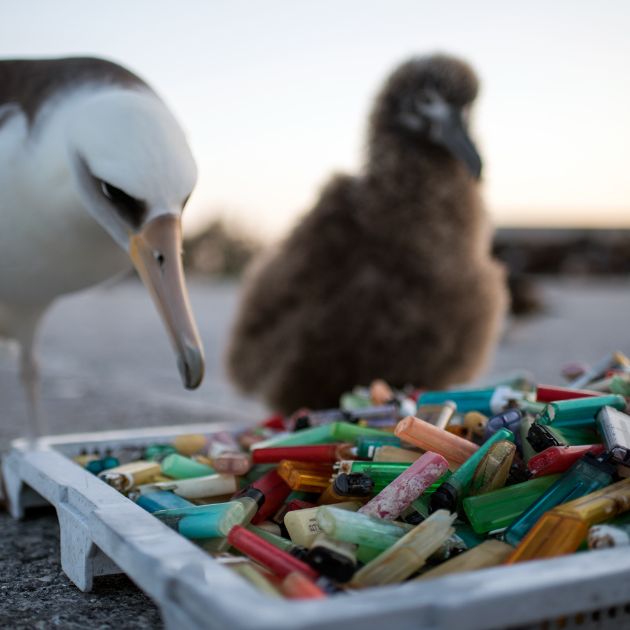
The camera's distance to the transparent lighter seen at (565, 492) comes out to forty-six centimetres.
